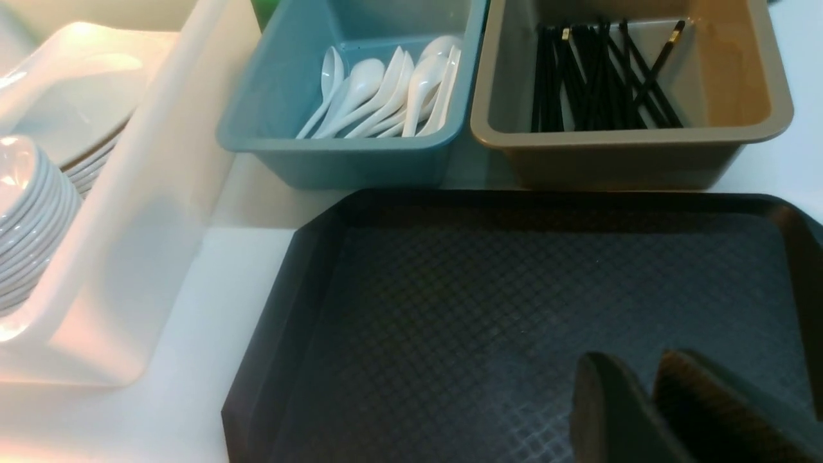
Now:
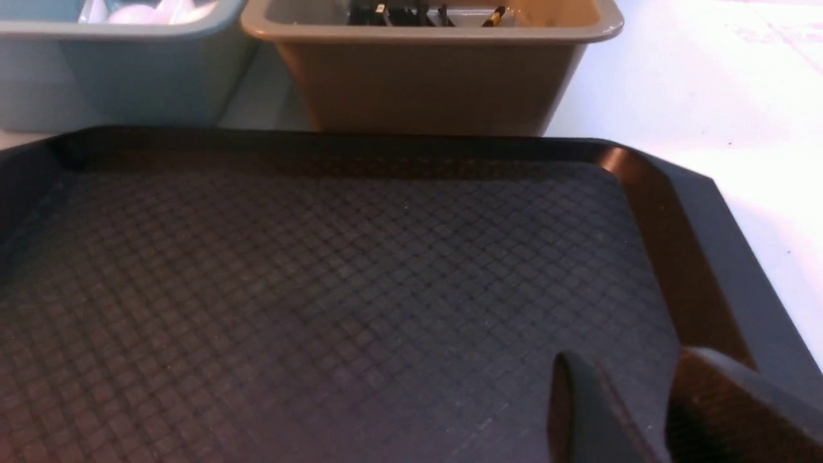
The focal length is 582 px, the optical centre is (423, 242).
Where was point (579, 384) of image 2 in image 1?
on the gripper
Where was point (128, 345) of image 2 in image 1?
[421, 372]
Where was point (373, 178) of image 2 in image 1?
[569, 232]
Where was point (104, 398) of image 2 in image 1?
[414, 408]
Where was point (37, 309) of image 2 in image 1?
[360, 342]
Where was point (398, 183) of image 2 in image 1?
[590, 237]
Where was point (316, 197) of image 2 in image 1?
[526, 251]
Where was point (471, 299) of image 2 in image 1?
[650, 349]
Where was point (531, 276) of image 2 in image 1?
[698, 330]
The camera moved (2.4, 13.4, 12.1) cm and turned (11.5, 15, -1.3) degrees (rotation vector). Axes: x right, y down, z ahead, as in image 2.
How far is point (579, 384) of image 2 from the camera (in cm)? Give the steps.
Same point in image 1: it moves with the camera, so can't triangulate
Depth ≈ 9.7 cm
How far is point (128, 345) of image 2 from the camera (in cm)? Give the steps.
Same point in image 1: (421, 372)
Lens distortion: small
Without the rotation = (421, 372) rotated by (-11.5, -15, 1.3) degrees = (254, 509)
Disparity in y = 509 - 345 = 164 px
Pixels from centre = 509 - 242 = 267 px
Depth = (focal length × move down - pixels from centre × move ahead) / disparity = (582 × 13.4 - 267 × 12.1) / 164 = (7798.8 - 3230.7) / 164 = 4568.1 / 164 = 27.9 cm
